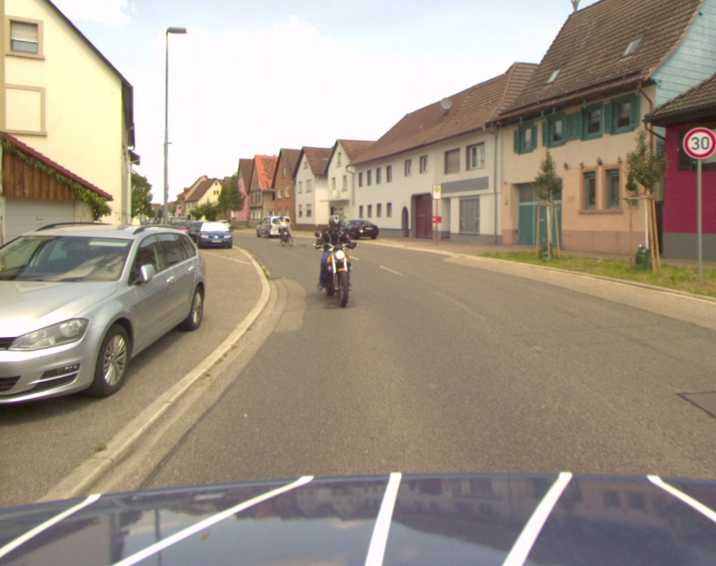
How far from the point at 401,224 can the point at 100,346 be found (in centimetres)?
3168

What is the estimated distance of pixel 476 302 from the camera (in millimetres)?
9691

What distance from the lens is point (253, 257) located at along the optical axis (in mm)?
23401

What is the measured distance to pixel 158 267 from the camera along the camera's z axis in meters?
6.22

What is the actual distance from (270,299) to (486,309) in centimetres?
483

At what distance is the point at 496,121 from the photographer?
2264 centimetres

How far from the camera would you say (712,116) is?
12648 millimetres

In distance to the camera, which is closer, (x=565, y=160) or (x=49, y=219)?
(x=49, y=219)

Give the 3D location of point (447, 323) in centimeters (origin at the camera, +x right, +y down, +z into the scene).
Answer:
(144, 61, 790)

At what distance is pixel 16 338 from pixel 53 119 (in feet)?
62.3

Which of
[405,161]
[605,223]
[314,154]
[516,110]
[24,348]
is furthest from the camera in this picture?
[314,154]

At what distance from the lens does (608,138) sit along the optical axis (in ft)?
56.7

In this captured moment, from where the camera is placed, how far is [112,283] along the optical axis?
619 cm

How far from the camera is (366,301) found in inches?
411

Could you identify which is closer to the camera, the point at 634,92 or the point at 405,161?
the point at 634,92

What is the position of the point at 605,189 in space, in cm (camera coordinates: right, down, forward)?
(913, -340, 1742)

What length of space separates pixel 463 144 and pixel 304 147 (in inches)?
1294

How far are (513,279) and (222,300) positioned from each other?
6.92 metres

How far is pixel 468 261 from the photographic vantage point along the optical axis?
1779 cm

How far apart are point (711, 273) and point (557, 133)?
10523 millimetres

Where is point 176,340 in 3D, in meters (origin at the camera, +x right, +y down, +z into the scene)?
(-2.42, 0.74, 7.21)

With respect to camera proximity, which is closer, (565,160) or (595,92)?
(595,92)

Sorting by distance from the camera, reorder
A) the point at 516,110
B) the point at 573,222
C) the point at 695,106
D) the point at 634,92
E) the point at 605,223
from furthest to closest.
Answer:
the point at 516,110 > the point at 573,222 > the point at 605,223 > the point at 634,92 > the point at 695,106
